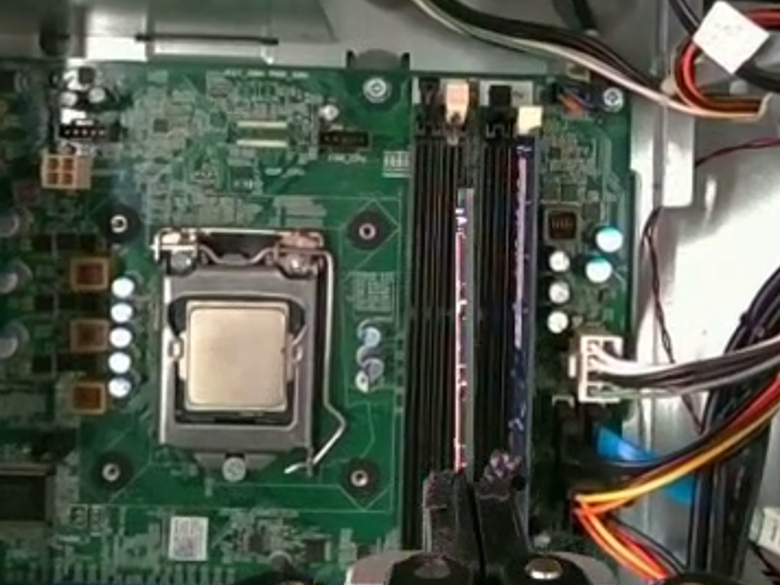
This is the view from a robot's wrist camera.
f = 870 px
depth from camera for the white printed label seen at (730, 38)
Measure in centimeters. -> 19.7 cm
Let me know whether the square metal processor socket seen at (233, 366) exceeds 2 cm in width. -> yep
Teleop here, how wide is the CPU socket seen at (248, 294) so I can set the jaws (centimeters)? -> 4.9 cm
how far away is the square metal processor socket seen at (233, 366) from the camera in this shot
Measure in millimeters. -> 257 mm
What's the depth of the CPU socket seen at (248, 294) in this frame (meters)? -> 0.258 m
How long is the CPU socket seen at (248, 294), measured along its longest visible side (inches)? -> 2.8 in
